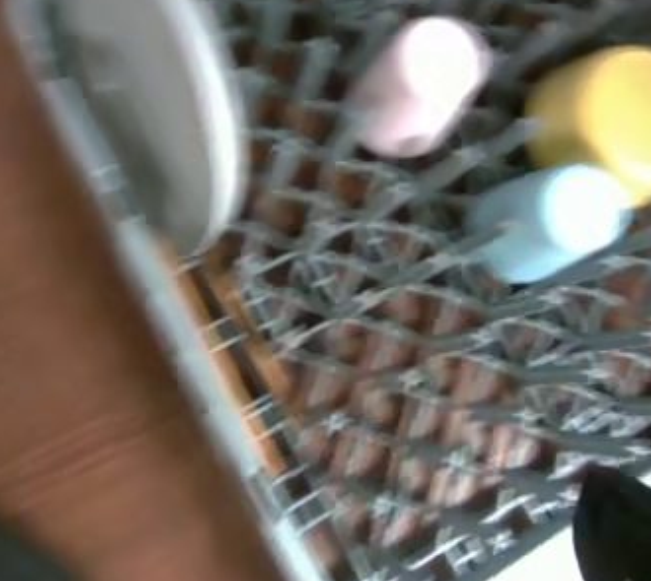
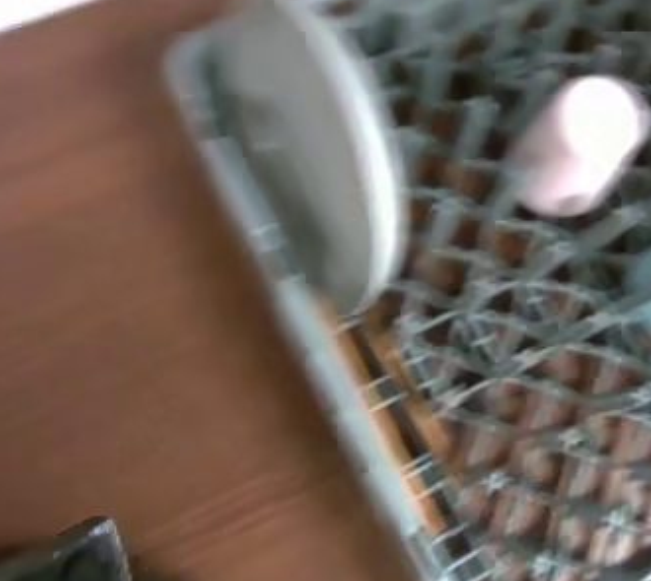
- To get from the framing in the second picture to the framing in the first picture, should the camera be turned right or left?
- Right.
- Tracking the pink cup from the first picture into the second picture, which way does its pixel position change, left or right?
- Right.
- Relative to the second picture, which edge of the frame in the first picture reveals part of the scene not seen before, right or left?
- Right.
